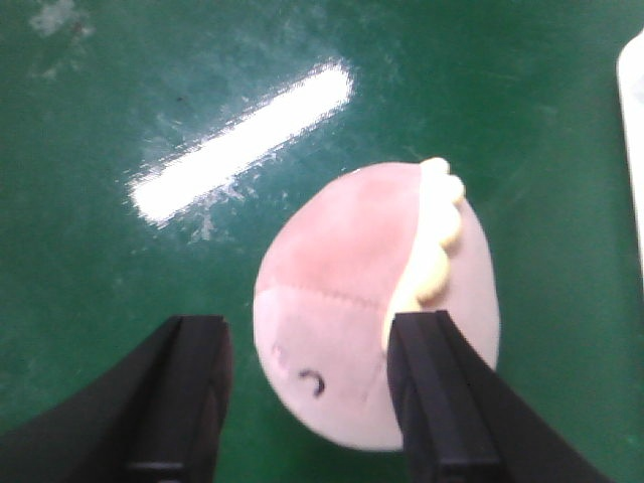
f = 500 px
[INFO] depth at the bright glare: 23.6 centimetres
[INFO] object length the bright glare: 12.0 centimetres
